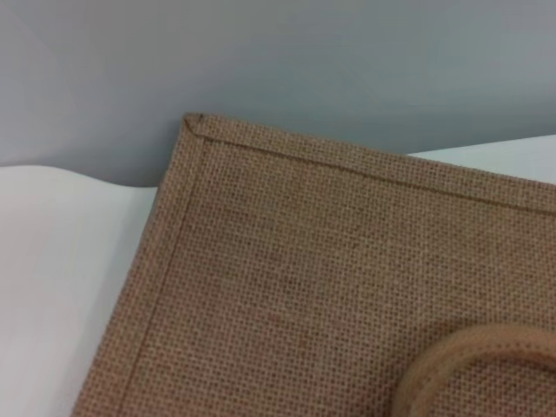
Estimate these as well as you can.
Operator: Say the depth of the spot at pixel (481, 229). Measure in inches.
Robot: 8.7 inches
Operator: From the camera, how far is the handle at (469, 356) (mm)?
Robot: 191 millimetres
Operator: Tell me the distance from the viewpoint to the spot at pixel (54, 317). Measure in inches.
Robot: 8.2 inches
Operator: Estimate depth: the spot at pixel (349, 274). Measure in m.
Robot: 0.210 metres
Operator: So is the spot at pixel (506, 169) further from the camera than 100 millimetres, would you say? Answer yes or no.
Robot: Yes
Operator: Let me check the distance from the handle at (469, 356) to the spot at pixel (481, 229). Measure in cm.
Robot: 5.6 centimetres
